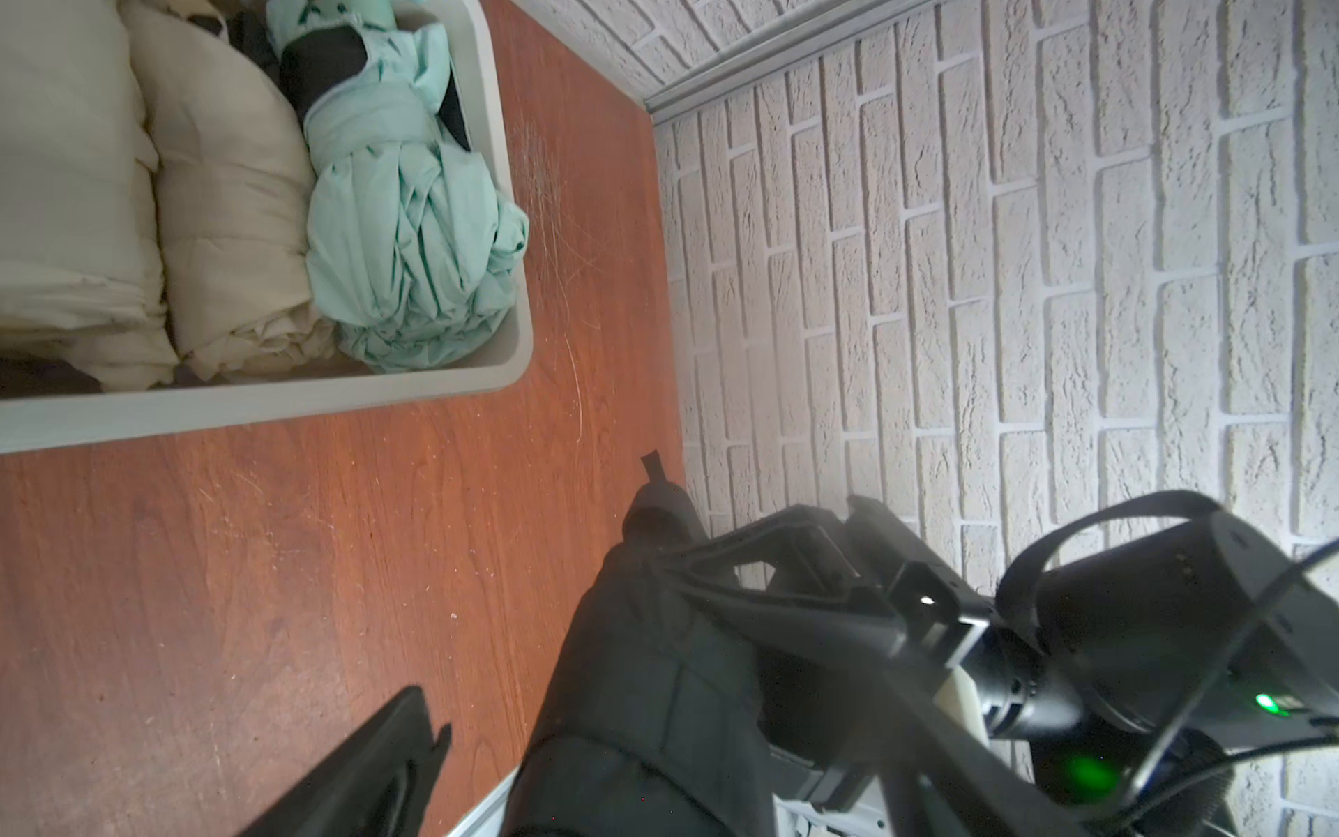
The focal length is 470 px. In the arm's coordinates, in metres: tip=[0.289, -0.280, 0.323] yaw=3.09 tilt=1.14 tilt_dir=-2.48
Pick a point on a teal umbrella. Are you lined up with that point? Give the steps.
Teal umbrella: at (415, 234)
Going straight down, the gripper lands at: (170, 585)
Gap right in the picture ≈ 0.030 m
Gap up in the picture ≈ 0.160 m
Picture right, in the arm's axes = (cos(yaw), sin(yaw)) = (cos(3.09), sin(3.09)) = (-0.999, 0.052)
Picture up, in the arm's axes = (-sin(yaw), cos(yaw)) = (-0.052, -0.999)
Move = gap right × picture right + gap up × picture up = 0.030 × (-0.999, 0.052) + 0.160 × (-0.052, -0.999) = (-0.038, -0.158) m
Target = tip + move = (0.289, -0.280) + (-0.038, -0.158) = (0.251, -0.438) m
Length of the move = √((-0.038)² + (-0.158)²) = 0.163 m
Lined up (within 0.02 m)? 0.163 ≥ 0.02, so no
